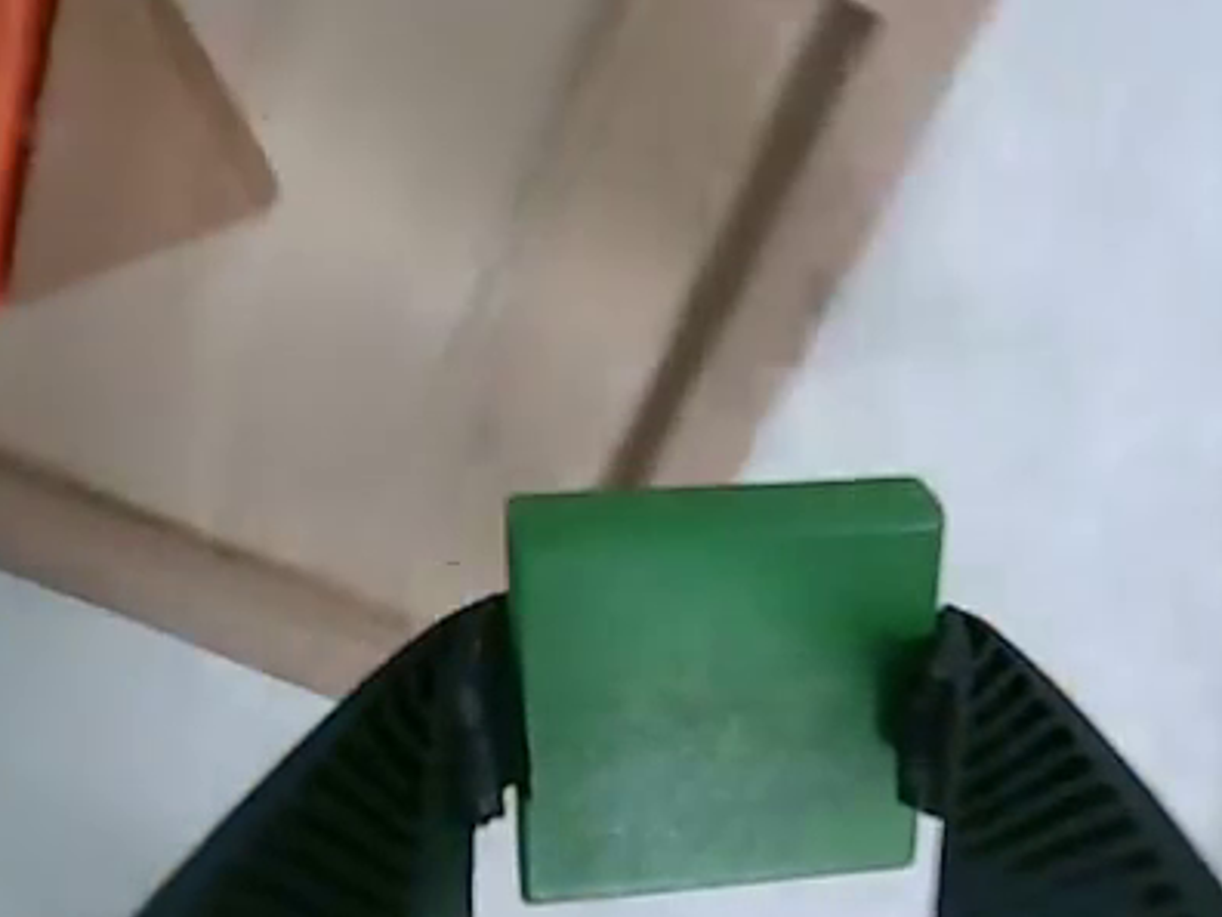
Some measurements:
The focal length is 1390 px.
Query: In standard pixel coordinates, does the green square at 717,637 have a smaller x-coordinate than the small tan wooden triangle at 146,159?
A. yes
B. no
Result: B
Query: Which direction, right or left, in the image should the green square at 717,637 be carried to place it onto the small tan wooden triangle at 146,159?
A. left
B. right
Result: A
Query: If a horizontal line swept down the image from its top edge, which would it touch first, the green square at 717,637 or the small tan wooden triangle at 146,159?
A. the small tan wooden triangle
B. the green square
Result: A
